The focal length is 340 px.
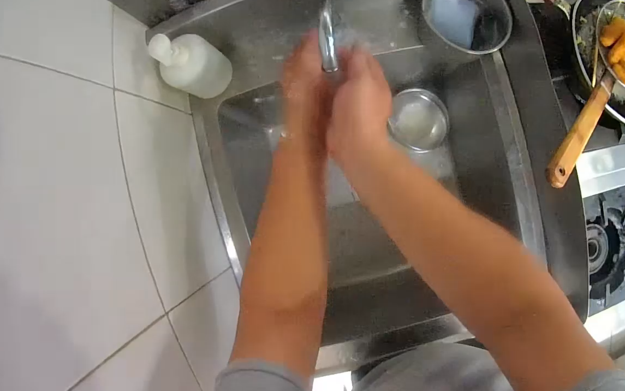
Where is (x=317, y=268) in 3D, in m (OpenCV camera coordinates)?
(0.005, 0.085, 0.389)

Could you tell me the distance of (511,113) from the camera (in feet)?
1.768

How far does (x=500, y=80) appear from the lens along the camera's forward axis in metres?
0.539

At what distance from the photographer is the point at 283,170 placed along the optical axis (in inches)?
15.69

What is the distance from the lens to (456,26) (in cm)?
49.2

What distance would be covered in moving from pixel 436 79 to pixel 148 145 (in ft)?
2.333

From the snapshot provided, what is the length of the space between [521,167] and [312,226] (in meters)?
0.427

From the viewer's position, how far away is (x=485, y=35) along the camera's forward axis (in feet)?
1.610

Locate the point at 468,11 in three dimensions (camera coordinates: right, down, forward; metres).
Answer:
(0.261, -0.343, 0.493)

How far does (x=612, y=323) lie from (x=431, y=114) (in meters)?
1.954

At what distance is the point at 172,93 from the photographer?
21.44 inches

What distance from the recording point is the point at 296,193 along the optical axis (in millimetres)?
394

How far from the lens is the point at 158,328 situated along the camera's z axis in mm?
354

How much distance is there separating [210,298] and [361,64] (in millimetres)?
399

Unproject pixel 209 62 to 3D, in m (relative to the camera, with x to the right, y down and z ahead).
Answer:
(-0.172, -0.214, 0.496)

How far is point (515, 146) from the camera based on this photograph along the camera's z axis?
21.26 inches
